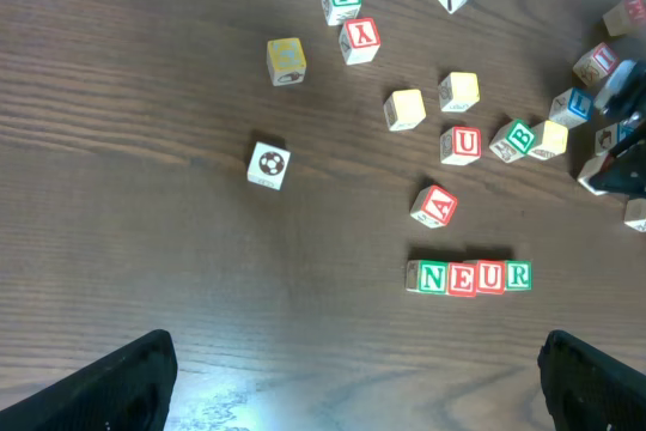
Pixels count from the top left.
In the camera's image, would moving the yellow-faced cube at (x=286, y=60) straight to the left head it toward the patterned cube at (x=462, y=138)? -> no
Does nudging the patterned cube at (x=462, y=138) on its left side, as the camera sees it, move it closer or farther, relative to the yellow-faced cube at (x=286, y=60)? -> farther
